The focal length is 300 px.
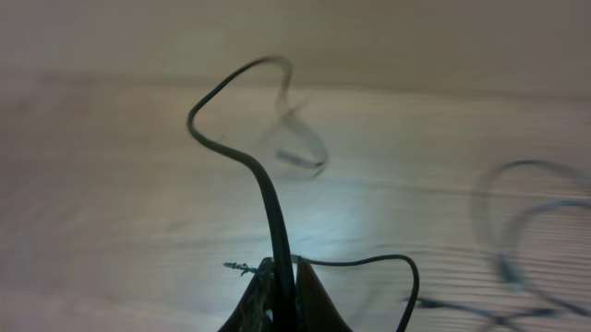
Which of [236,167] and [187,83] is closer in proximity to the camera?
[236,167]

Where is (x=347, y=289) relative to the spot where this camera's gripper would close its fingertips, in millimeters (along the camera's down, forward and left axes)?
(140, 324, -77)

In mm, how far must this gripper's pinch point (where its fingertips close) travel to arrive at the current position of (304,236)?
360

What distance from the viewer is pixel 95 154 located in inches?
20.38

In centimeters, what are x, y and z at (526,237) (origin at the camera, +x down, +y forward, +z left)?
(10.5, 42.5, -33.5)

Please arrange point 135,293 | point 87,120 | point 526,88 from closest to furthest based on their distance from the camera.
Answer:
1. point 135,293
2. point 526,88
3. point 87,120

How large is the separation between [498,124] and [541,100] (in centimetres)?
8.8

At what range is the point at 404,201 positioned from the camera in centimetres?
45.4

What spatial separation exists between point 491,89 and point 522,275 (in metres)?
0.287

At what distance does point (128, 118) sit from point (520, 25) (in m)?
0.608

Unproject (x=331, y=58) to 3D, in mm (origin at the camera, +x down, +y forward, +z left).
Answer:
(-160, 451, -59)

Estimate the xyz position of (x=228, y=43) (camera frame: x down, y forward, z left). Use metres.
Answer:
(-0.177, 0.438, 0.095)

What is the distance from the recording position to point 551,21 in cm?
35.9

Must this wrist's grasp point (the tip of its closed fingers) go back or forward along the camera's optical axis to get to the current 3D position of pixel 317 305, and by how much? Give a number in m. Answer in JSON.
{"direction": "back", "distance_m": 0.031}

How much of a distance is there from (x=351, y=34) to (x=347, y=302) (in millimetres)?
368

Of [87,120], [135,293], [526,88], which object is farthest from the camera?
[87,120]

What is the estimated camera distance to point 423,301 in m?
0.407

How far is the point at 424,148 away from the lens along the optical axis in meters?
0.481

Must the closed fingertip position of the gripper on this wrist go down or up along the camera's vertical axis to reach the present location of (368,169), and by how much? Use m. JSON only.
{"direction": "up", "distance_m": 0.027}

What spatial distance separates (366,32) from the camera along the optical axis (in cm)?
39.8

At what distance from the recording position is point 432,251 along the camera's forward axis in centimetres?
42.8

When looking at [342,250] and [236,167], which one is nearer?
[342,250]

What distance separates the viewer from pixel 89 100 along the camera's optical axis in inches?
21.87

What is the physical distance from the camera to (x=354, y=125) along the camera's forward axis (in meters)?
0.501

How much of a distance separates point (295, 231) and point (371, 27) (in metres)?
0.303

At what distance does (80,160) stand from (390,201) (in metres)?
0.524

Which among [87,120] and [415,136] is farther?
[87,120]
